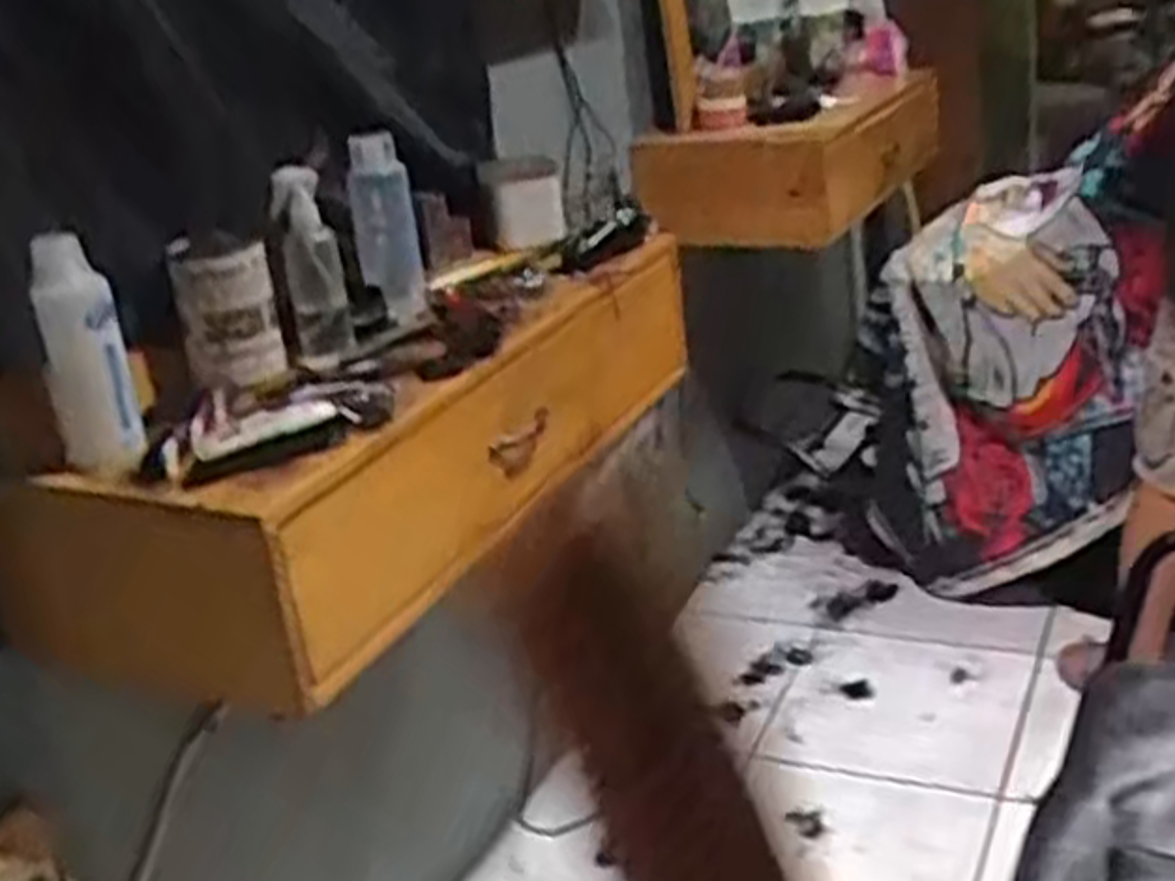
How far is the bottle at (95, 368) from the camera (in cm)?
108.4
